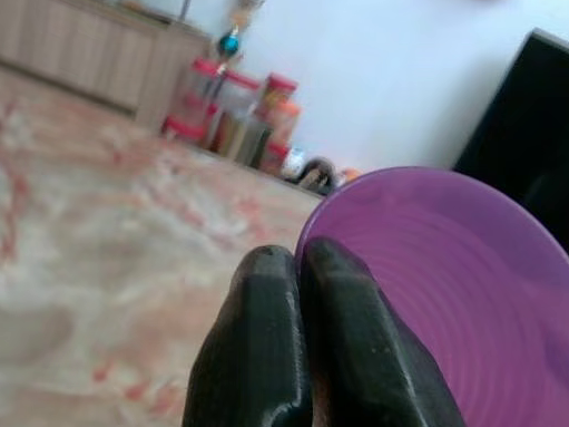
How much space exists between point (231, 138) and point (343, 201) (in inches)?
43.51

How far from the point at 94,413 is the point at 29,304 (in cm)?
9.6

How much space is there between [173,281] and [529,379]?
1.005ft

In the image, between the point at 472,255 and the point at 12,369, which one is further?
the point at 12,369

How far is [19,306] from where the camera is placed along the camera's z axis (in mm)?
280

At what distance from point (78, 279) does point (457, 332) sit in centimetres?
28.5

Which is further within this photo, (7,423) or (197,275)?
(197,275)

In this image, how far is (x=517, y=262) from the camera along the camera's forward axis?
12.3 cm

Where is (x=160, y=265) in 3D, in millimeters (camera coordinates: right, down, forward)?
(-110, 47, 394)

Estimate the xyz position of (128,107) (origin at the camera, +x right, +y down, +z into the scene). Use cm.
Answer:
(-31.8, -21.5, 91.2)

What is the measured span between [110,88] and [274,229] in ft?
1.746

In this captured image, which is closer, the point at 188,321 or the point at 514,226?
the point at 514,226

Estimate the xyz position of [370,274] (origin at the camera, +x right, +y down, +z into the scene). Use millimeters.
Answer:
(15, 11, 80)

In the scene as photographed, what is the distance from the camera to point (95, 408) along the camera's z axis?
23.5cm

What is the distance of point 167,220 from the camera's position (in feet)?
1.592

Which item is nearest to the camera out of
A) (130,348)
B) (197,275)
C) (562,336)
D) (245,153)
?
(562,336)

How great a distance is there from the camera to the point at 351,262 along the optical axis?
8.3 cm

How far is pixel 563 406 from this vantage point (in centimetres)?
10.4

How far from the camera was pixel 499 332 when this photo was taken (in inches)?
4.87

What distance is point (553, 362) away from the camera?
0.366ft

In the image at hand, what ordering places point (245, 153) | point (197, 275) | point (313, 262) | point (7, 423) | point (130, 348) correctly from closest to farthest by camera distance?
point (313, 262) → point (7, 423) → point (130, 348) → point (197, 275) → point (245, 153)

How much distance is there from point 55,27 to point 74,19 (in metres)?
0.043

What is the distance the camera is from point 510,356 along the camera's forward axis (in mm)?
120
